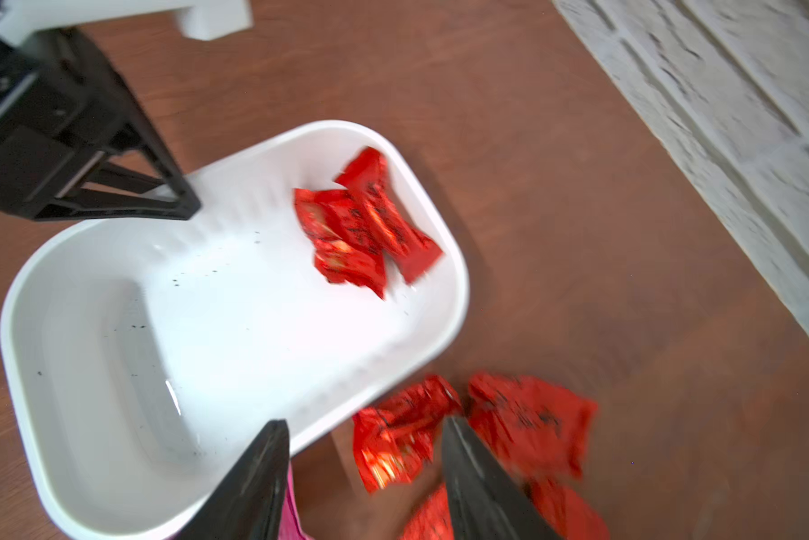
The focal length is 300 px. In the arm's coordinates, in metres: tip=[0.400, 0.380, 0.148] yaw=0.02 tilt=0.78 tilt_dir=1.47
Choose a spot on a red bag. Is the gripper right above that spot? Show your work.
Red bag: at (393, 445)
Going straight down, the gripper lands at: (354, 408)
Offset right in the image ≈ 0.028 m
Offset up in the image ≈ -0.023 m
Image right, in the arm's axes = (cos(yaw), sin(yaw)) = (cos(0.02), sin(0.02)) = (1.000, 0.020)
Image up, in the arm's axes = (-sin(yaw), cos(yaw)) = (-0.020, 1.000)
Move = offset right × image right + offset up × image up = 0.028 × (1.000, 0.020) + (-0.023) × (-0.020, 1.000) = (0.028, -0.022) m
New position = tip + move = (0.400, 0.380) + (0.028, -0.022) = (0.428, 0.358) m
Distance to move = √(0.028² + (-0.022)²) = 0.036 m
Lined up (within 0.02 m)? 0.036 ≥ 0.02, so no
